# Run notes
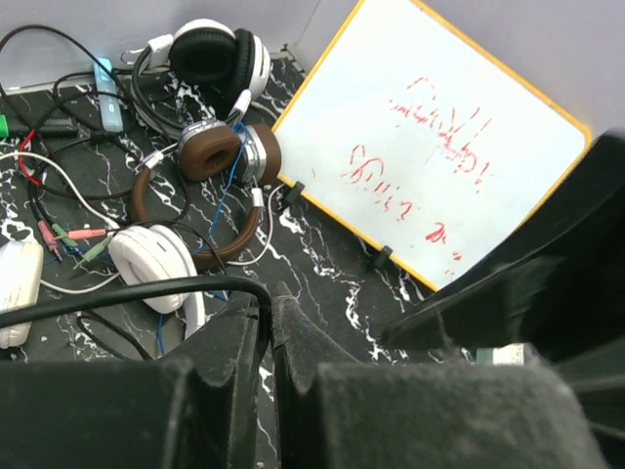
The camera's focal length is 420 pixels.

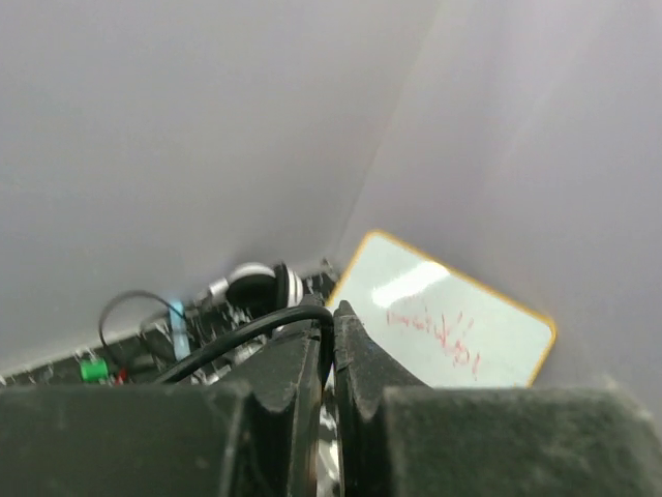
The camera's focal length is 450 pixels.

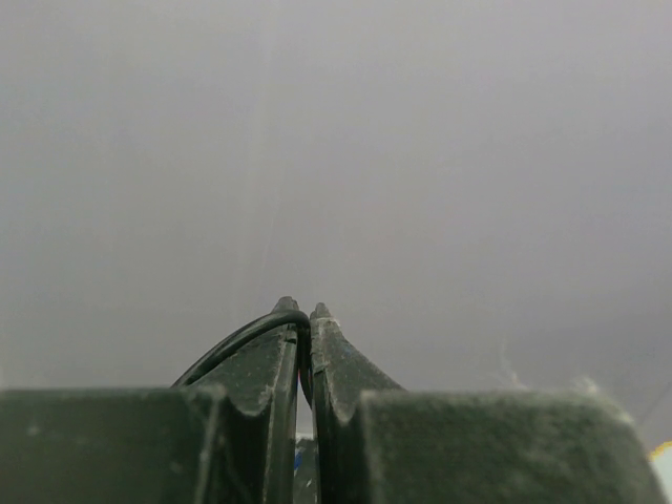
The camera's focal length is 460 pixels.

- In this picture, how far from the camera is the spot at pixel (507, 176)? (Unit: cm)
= 64.6
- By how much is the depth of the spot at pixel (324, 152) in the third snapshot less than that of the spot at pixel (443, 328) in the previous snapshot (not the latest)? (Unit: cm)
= 13.3
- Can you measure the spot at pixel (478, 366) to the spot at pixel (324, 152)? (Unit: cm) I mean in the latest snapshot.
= 48.0
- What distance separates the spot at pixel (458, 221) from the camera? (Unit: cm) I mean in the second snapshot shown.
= 81.5
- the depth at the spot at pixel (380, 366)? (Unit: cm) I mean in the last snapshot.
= 79.8
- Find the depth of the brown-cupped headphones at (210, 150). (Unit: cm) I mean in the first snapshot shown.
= 49.0
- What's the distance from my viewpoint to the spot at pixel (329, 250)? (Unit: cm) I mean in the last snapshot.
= 67.8
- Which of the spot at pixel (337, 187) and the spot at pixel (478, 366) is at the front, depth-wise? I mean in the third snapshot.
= spot at pixel (337, 187)
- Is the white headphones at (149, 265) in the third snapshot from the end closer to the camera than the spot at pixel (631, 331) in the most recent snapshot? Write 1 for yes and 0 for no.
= 1
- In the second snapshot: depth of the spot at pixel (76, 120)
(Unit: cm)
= 50.9
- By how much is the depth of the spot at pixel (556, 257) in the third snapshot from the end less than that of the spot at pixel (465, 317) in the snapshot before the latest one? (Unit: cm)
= 56.3
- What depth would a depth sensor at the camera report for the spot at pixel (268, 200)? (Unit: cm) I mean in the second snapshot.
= 80.7
